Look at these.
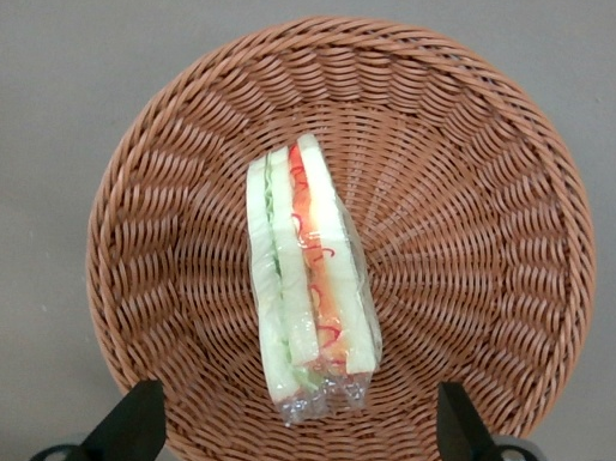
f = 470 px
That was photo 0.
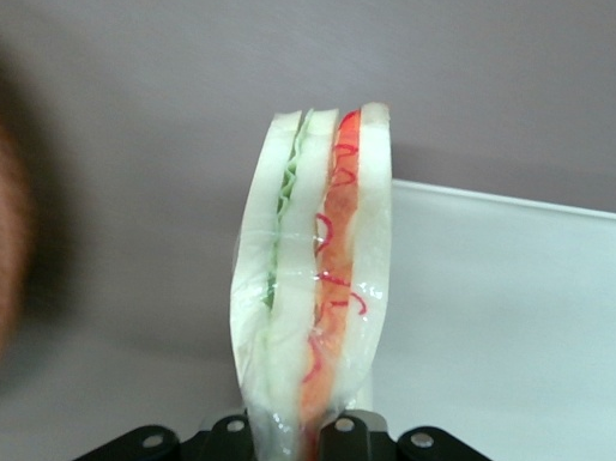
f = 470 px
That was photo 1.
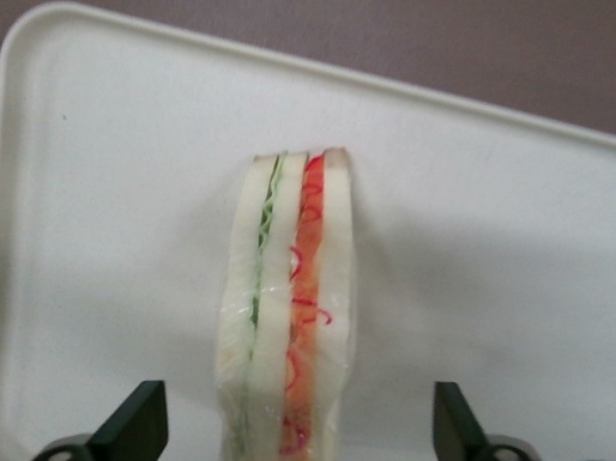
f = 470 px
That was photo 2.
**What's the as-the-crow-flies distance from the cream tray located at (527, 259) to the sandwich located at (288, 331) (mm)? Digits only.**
132

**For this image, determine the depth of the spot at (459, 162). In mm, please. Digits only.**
220

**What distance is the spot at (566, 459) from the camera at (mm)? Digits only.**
244

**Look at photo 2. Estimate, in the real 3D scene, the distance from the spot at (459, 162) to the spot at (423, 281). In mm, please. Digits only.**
62

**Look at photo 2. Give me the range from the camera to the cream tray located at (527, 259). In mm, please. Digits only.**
226

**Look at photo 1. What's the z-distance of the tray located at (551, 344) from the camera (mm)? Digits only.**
283

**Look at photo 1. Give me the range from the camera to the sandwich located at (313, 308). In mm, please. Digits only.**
143

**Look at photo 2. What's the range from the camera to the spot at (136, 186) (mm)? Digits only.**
239

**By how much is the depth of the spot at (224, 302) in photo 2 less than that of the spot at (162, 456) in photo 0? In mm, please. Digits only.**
165

